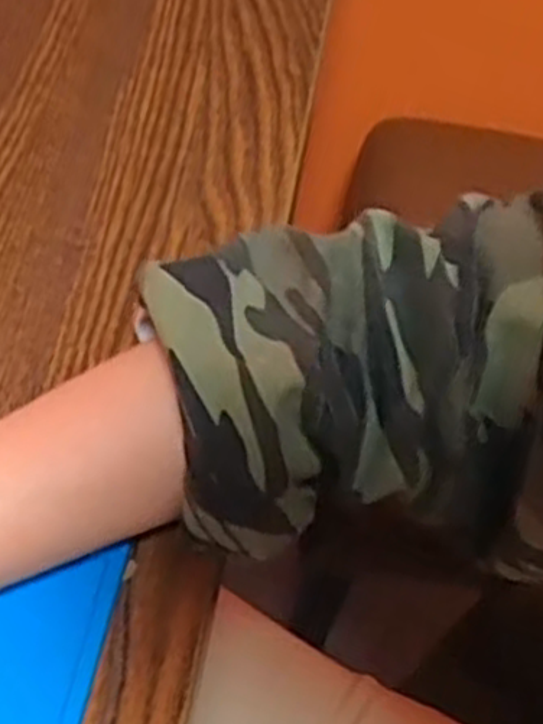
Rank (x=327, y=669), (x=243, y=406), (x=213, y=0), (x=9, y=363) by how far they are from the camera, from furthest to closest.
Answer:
(x=327, y=669) > (x=213, y=0) > (x=9, y=363) > (x=243, y=406)

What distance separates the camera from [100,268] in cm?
38.8

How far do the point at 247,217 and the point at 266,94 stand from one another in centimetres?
7.5

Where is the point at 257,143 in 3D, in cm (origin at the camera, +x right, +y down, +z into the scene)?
(-0.7, -9.2, 44.6)

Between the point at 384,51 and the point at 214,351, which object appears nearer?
the point at 214,351

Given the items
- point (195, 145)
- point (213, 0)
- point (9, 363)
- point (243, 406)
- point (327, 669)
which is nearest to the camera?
point (243, 406)

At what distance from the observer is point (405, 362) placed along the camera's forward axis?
1.008 ft

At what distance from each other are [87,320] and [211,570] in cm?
11.2

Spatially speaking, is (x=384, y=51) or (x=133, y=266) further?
(x=384, y=51)

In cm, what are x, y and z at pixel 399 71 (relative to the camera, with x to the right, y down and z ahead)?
(10.8, -24.7, 92.0)

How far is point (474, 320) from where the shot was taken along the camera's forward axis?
0.309 m

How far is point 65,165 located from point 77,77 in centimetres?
5.7

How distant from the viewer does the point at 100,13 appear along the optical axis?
0.487 metres

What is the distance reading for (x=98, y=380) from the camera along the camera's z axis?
30.0 centimetres

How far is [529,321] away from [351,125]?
0.787m

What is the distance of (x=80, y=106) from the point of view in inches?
17.65

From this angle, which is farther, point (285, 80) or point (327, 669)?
point (327, 669)

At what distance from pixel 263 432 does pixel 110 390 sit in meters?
0.049

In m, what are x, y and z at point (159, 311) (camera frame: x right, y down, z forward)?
(-0.034, -0.015, 0.305)

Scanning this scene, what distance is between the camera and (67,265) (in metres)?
0.389

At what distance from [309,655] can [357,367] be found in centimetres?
30.9

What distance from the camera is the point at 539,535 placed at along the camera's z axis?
0.323 m

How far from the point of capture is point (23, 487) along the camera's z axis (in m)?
0.277
